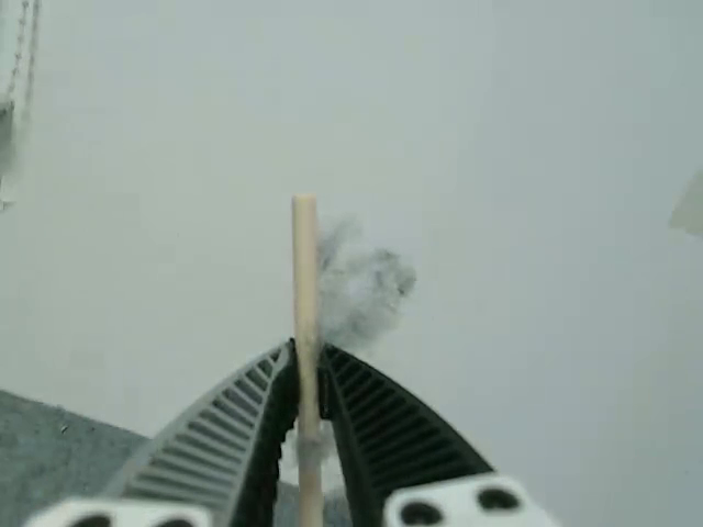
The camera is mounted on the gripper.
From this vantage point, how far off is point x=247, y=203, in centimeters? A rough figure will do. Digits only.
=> 37
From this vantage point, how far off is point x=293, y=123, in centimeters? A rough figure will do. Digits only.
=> 35
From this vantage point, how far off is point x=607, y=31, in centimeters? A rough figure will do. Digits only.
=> 33
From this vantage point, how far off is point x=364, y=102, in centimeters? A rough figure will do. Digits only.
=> 35
